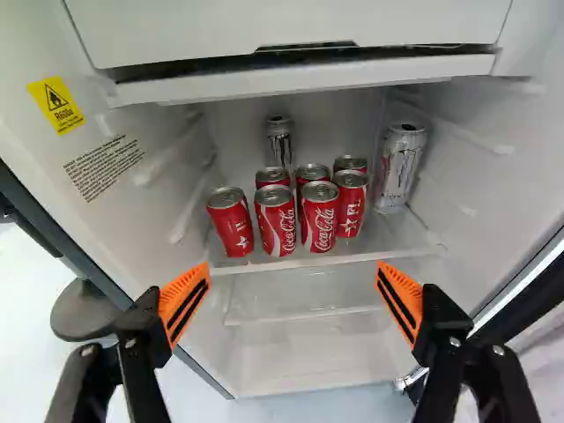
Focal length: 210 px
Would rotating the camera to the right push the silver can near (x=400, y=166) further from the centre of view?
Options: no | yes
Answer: no
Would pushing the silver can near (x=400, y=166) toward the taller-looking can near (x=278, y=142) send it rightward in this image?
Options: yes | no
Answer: no
